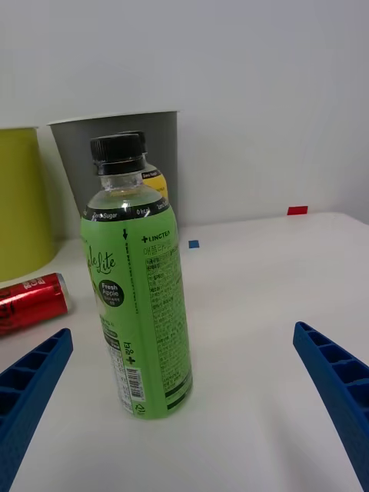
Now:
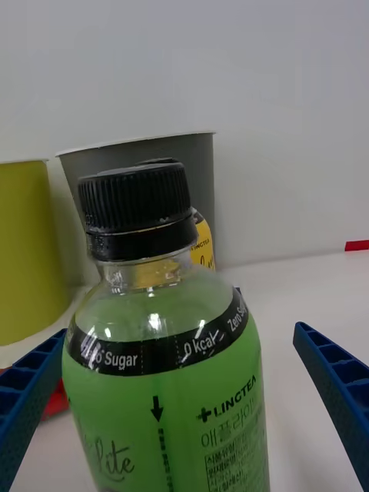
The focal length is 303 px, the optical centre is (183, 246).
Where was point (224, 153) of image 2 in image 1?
[189, 128]
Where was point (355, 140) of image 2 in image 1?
[296, 122]
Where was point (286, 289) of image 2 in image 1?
[234, 241]
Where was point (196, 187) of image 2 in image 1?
[162, 155]
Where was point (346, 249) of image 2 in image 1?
[288, 213]
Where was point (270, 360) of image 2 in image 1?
[213, 284]
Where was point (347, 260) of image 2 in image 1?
[287, 221]
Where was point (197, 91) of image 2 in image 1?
[167, 73]
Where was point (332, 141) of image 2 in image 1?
[278, 122]
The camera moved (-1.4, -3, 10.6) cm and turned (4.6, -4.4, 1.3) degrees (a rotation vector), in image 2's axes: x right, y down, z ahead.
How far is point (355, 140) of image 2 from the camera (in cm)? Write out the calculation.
In image 1: (296, 122)
Lens distortion: small
With the camera's turn undone = (296, 122) rotated by (-4.6, 4.4, -1.3) degrees = (317, 143)
Parallax in x = 317 - 355 = -38 px
Pixels from centre = 317 - 183 = 134 px
Depth = (focal length * move right - pixels from centre * move ahead) / parallax = (303 * (-1.4) - 134 * 10.6) / (-38) = (-424.2 - 1420.4) / (-38) = -1844.6 / (-38) = 48.5 cm
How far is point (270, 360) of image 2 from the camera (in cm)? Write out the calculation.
In image 1: (213, 284)
Lens distortion: small
With the camera's turn undone = (213, 284) rotated by (-4.6, 4.4, -1.3) degrees = (238, 309)
Parallax in y = 309 - 360 = -51 px
Pixels from centre = 309 - 246 = 63 px
Depth = (focal length * move down - pixels from centre * move ahead) / parallax = (303 * (-3) - 63 * 10.6) / (-51) = (-909 - 667.8) / (-51) = -1576.8 / (-51) = 30.9 cm
